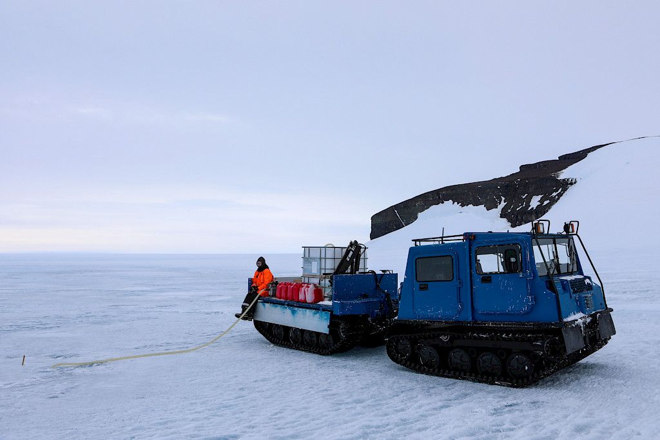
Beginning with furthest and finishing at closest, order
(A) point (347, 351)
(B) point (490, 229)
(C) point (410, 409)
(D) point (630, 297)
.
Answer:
1. (B) point (490, 229)
2. (D) point (630, 297)
3. (A) point (347, 351)
4. (C) point (410, 409)

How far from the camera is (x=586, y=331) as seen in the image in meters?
7.47

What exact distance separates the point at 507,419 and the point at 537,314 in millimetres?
1865

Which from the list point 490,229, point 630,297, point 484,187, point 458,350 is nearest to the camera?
point 458,350

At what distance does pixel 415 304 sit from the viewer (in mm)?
8469

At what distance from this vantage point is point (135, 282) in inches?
1303

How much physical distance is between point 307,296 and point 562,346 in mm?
5339

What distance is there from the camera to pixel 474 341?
25.1 feet

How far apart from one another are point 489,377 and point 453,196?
59.6m

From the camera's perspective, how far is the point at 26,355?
10.2 meters

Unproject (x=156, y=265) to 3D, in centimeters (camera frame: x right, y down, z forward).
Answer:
(-2857, 753, 7644)

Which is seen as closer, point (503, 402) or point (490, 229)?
point (503, 402)

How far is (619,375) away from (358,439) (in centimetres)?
499

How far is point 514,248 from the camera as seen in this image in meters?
7.39

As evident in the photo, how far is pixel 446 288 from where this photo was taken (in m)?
8.05

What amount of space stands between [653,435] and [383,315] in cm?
544

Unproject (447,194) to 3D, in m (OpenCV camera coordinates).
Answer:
(16.59, -3.64, 65.56)

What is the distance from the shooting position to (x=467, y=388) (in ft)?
24.0

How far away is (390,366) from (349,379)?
1.18 m

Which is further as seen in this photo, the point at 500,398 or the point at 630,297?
the point at 630,297

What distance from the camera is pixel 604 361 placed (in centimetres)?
859

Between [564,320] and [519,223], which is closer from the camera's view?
[564,320]

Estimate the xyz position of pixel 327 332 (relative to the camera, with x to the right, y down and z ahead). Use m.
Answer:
(-0.06, 2.37, 9.76)
